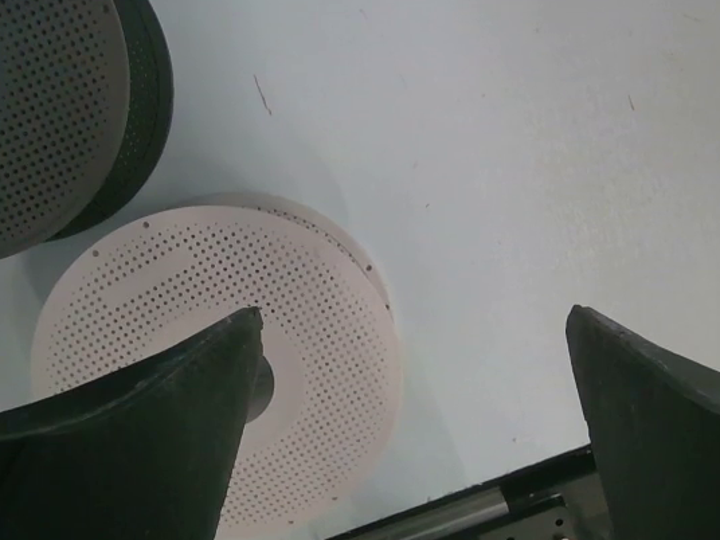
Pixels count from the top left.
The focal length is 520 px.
1. Relative to my fingertips, how far to the side is the white perforated round spool seen at (x=168, y=274) (centimetres)?
left by 12.8 cm
2. how much further forward from the jaw tips to the white perforated round spool seen at (x=168, y=274)
In centimetres, please.
about 8.0 cm
